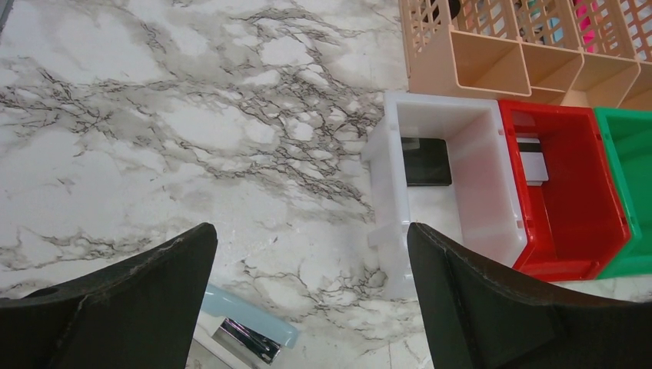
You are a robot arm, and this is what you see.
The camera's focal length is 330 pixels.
To group a napkin with the red bin near (571, 207), which side of the photo, right or left, should it be placed on? Right
Viewed in portrait after a clockwise quarter-turn, does the red bin near (571, 207) lie toward the bottom or top? Bottom
